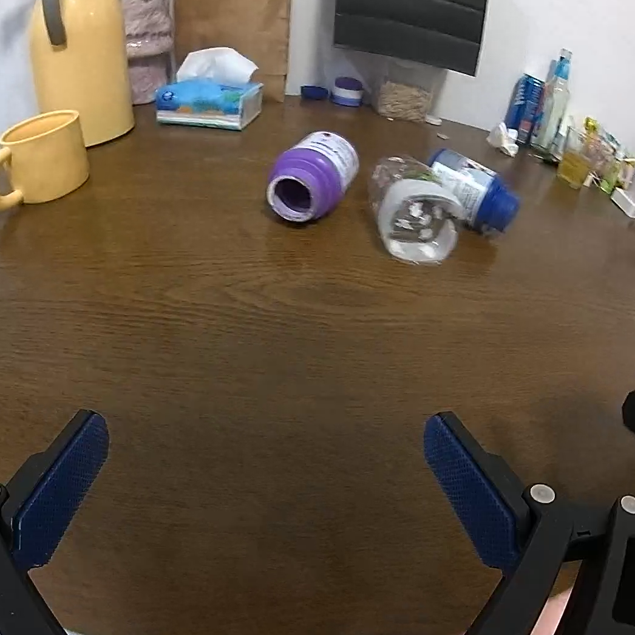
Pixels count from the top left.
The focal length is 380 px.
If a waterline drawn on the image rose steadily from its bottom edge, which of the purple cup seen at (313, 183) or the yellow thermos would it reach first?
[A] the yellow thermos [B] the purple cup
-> B
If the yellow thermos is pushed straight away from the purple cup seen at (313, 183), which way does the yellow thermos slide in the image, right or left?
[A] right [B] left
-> B
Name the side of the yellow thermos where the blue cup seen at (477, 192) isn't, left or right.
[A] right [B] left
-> B
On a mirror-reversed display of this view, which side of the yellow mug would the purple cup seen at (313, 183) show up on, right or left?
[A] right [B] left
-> B
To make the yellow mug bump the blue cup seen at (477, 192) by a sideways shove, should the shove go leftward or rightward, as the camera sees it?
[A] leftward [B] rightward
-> B
